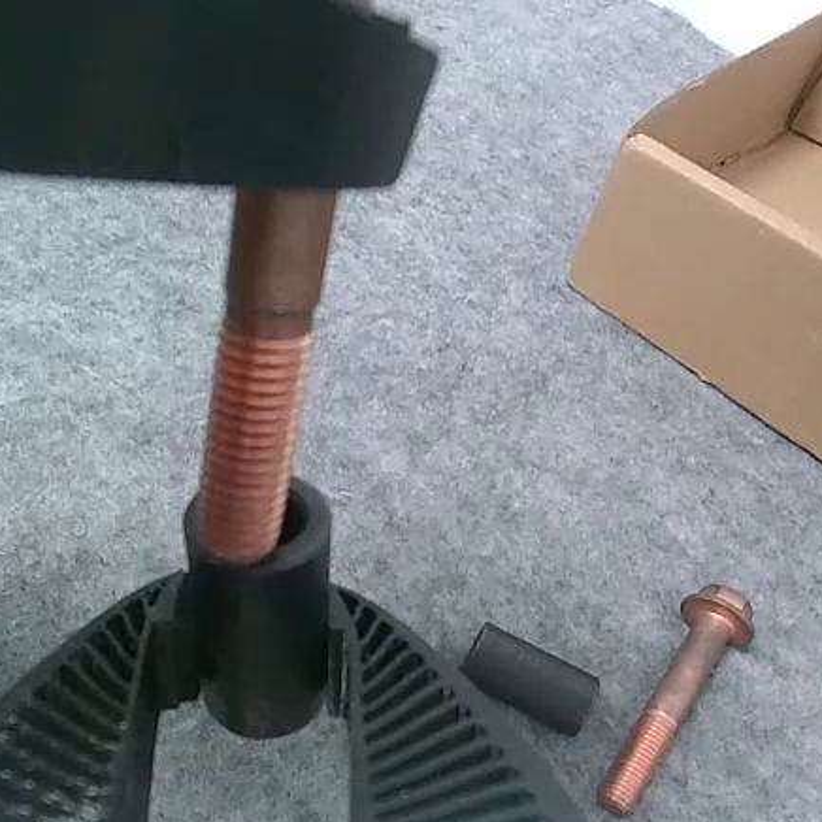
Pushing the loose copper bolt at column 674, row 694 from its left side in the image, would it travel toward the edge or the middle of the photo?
the edge
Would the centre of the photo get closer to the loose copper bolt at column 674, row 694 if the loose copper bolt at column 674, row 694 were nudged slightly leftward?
yes
